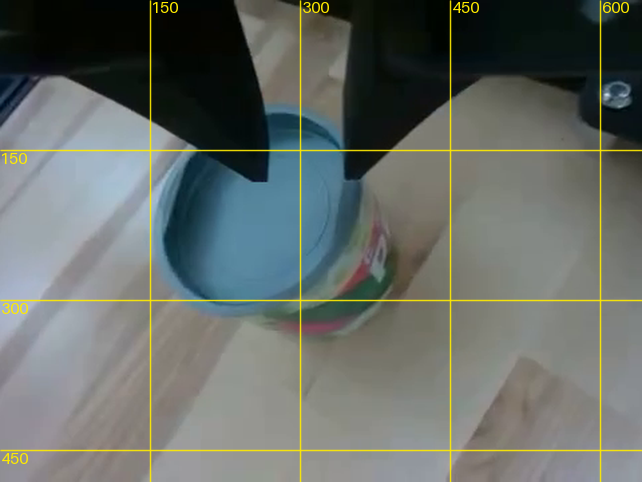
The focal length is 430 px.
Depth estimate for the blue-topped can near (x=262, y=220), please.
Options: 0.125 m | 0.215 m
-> 0.125 m
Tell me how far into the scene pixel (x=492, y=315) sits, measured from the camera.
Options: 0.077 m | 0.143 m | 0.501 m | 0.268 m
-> 0.143 m
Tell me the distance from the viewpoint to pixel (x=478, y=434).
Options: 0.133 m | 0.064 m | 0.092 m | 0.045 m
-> 0.133 m
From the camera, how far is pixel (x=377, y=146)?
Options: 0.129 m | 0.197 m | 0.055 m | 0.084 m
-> 0.084 m
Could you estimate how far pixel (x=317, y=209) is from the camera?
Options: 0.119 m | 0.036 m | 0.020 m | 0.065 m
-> 0.119 m
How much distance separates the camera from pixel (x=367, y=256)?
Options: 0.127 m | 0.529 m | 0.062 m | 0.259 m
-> 0.127 m
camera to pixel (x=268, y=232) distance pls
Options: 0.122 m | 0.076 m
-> 0.122 m
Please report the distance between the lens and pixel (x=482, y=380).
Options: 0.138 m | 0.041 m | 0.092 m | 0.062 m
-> 0.138 m
